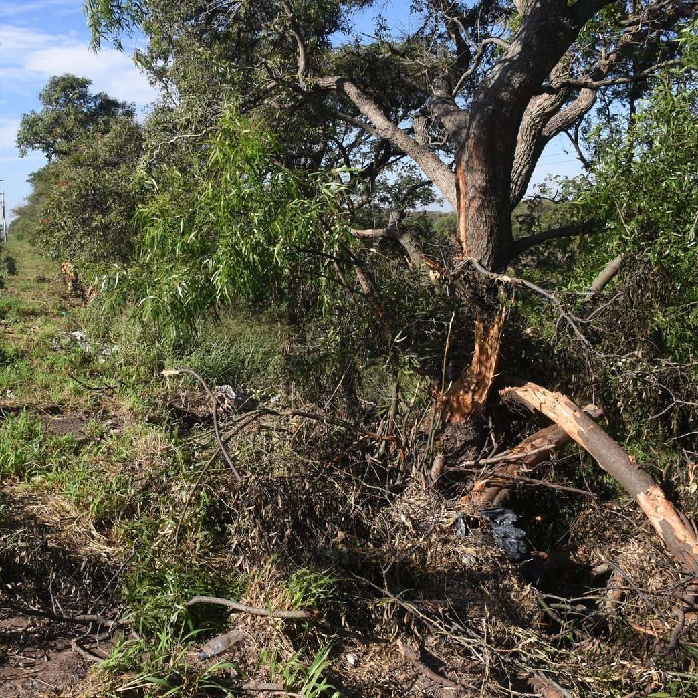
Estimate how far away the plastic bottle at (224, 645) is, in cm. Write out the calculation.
Endpoints: (198, 655), (244, 632)
Physical size ≈ 26.9 cm
Apparent size = √((244 − 198)² + (655 − 632)²) = 51 px
Focal length ≈ 720 px
Depth = focal length × physical size ÷ apparent size = 720 × 26.9 ÷ 51 = 379.8 cm
